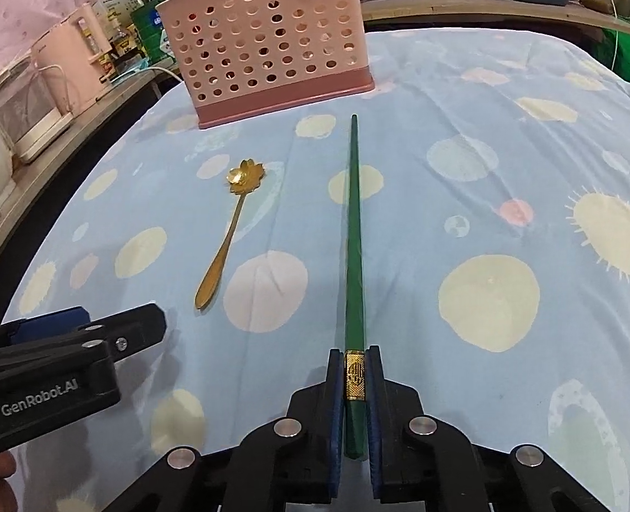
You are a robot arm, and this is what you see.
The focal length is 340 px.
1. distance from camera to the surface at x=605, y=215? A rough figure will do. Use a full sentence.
The surface at x=605, y=215 appears at a camera distance of 14 centimeters.
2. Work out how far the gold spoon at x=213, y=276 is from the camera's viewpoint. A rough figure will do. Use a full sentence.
The range from the camera to the gold spoon at x=213, y=276 is 18 centimeters.
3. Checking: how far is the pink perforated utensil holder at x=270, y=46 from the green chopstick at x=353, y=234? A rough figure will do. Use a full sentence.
Measured in 3D, the distance from the pink perforated utensil holder at x=270, y=46 to the green chopstick at x=353, y=234 is 21 centimeters.
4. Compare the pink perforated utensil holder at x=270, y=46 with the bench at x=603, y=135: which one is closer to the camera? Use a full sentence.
For the pink perforated utensil holder at x=270, y=46 versus the bench at x=603, y=135, closer to the camera is the bench.
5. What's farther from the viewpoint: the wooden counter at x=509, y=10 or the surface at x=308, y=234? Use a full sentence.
Of the wooden counter at x=509, y=10 and the surface at x=308, y=234, the more distant from the viewpoint is the wooden counter at x=509, y=10.
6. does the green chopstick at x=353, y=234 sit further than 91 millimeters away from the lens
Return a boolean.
true
